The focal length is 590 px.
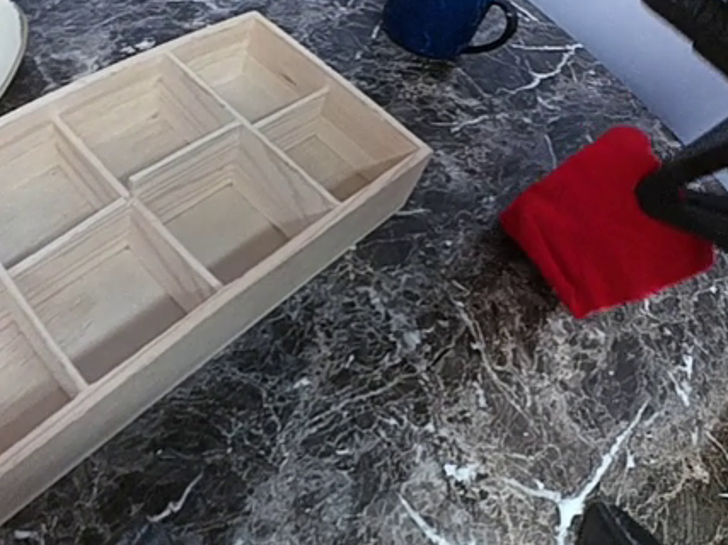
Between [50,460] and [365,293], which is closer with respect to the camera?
[50,460]

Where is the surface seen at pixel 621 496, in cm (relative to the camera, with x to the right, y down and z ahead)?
(15.1, 13.4, 30.7)

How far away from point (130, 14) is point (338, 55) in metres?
0.173

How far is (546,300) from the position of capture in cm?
37.1

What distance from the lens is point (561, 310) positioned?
36.9cm

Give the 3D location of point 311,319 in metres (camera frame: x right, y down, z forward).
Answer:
(-0.028, 0.025, 0.315)

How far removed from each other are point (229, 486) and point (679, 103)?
63.3cm

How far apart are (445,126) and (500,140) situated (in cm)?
4.8

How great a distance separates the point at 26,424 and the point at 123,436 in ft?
0.155

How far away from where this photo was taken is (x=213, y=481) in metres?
0.254

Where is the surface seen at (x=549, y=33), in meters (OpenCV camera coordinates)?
(0.206, -0.263, 0.588)

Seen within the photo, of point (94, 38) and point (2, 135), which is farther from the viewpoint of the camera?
point (94, 38)

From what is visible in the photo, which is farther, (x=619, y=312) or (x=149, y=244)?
(x=619, y=312)

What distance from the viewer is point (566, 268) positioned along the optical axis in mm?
316

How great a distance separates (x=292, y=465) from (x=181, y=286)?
0.335 ft

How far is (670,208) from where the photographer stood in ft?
0.767

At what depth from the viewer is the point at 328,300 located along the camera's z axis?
0.324m

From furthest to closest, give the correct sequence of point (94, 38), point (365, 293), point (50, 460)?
point (94, 38) → point (365, 293) → point (50, 460)

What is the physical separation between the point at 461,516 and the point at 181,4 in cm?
42.7

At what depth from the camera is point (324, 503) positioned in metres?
0.263

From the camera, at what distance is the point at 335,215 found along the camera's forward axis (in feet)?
0.946

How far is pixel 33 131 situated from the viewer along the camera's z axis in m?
0.279

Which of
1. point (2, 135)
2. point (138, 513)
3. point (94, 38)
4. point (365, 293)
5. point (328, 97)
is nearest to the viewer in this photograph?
point (138, 513)
